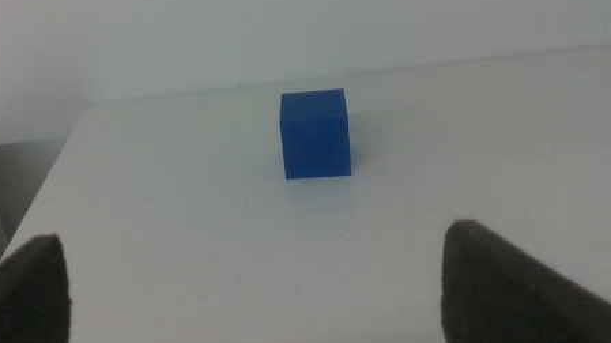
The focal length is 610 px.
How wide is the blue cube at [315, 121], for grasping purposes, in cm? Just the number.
4.8
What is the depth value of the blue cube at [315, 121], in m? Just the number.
0.448
